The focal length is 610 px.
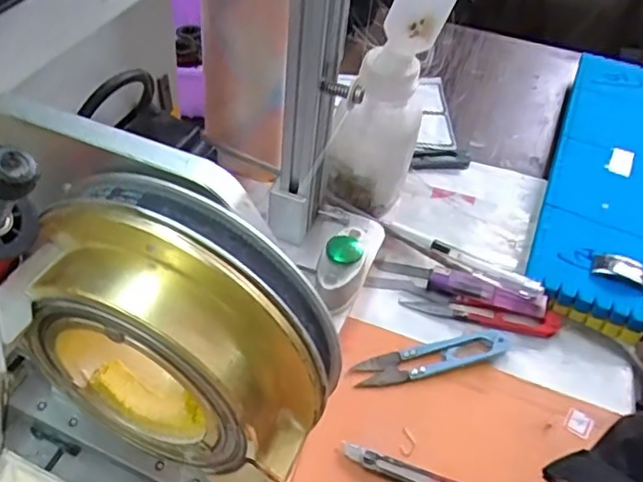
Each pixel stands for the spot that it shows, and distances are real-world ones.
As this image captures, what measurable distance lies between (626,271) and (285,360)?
323 mm

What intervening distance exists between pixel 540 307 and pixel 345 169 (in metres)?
0.166

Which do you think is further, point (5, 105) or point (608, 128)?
point (608, 128)

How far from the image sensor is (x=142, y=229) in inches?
6.88

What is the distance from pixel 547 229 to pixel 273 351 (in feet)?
1.077

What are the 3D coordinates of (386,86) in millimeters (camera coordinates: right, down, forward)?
(44, -104, 414)

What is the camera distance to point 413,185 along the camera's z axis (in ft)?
1.688

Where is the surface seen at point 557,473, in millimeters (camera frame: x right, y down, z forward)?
(99, 98, 263)

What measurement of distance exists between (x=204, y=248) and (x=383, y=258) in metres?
0.299

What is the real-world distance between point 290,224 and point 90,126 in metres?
0.228

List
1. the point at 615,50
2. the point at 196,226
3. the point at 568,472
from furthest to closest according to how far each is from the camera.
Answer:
the point at 615,50 → the point at 568,472 → the point at 196,226

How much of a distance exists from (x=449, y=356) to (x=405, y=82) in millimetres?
182

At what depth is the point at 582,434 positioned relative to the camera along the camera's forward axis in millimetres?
370

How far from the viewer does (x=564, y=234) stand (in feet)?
1.499

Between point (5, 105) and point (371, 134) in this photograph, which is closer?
point (5, 105)

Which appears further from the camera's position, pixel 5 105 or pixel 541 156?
pixel 541 156

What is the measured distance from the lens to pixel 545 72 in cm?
66.4

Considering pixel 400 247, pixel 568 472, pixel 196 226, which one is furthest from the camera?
pixel 400 247

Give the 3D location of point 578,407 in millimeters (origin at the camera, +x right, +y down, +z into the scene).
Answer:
(157, 102, 386)

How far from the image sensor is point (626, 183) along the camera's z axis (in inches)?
19.98

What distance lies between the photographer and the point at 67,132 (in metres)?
0.196

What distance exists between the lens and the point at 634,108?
0.592 meters

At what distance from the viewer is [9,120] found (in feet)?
0.663
